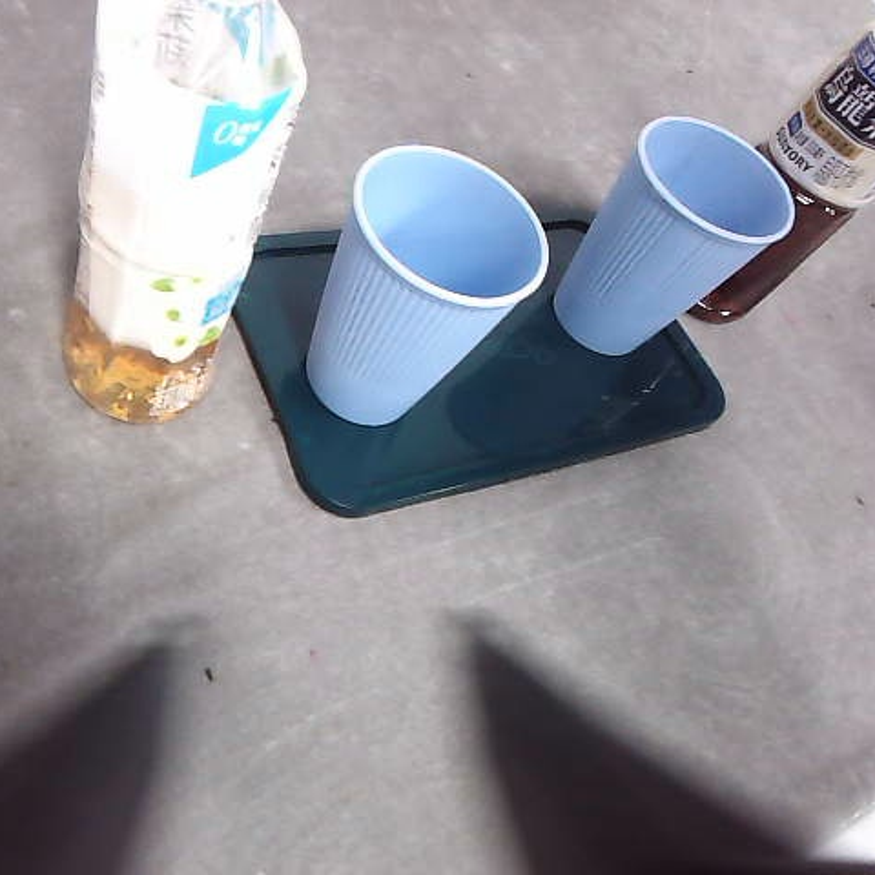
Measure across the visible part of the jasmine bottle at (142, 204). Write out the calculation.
Actual span ~ 6.1 cm
Endpoints: (78, 198), (261, 217)
Apparent span = sqrt((261 - 78)**2 + (217 - 198)**2) = 184 px
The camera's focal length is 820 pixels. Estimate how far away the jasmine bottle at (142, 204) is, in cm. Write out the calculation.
Depth = focal length * actual span / apparent span = 820 * 6.1 / 184 = 27.2 cm
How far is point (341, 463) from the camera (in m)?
0.38
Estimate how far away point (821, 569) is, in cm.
44.1
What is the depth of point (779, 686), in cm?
39.5
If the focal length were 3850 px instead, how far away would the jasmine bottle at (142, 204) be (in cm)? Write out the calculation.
Depth = focal length * actual span / apparent span = 3850 * 6.1 / 184 = 127.6 cm
